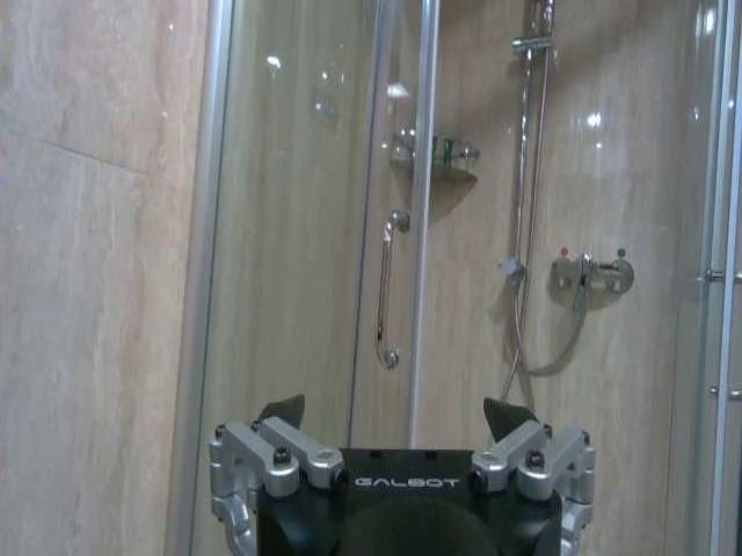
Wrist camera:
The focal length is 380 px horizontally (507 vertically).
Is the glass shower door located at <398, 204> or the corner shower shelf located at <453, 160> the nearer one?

glass shower door

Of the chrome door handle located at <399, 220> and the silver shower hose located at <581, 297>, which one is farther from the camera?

silver shower hose

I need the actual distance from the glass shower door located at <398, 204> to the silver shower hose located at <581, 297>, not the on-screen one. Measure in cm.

81

